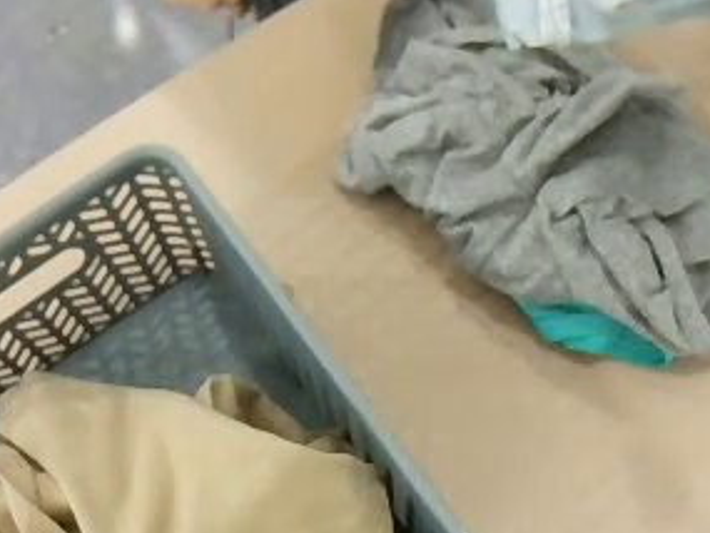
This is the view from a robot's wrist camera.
Q1. whats closer to the camera point x=188, y=78 or point x=656, y=407
A1. Point x=656, y=407.

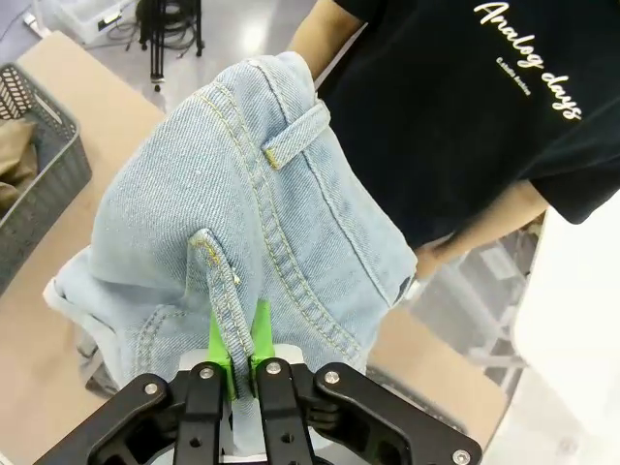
Q2. whats closer to the camera point x=213, y=252 or point x=424, y=443
A2. Point x=424, y=443.

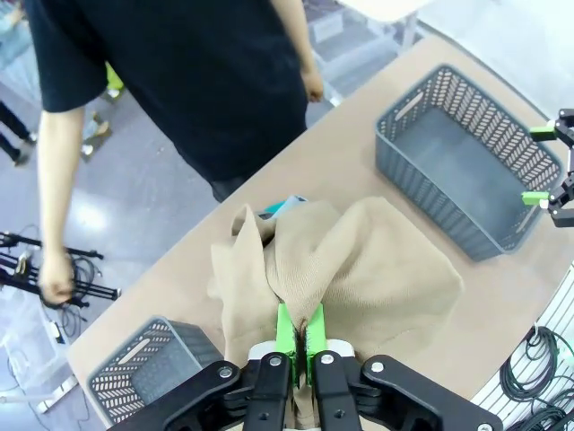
Q3. whats closer to the camera point x=521, y=75 or point x=6, y=180
A3. Point x=521, y=75.

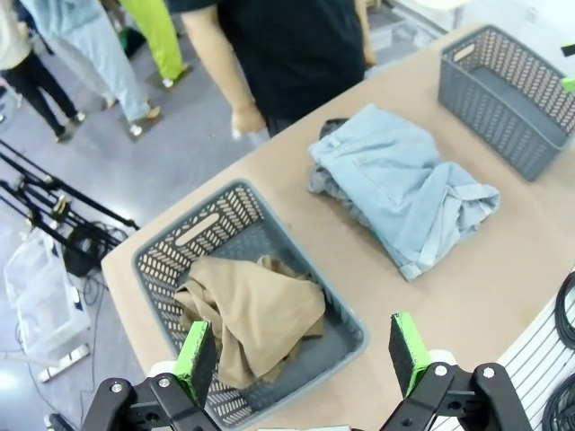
Q4. whats closer to the camera point x=168, y=62 or point x=216, y=245
A4. Point x=216, y=245.

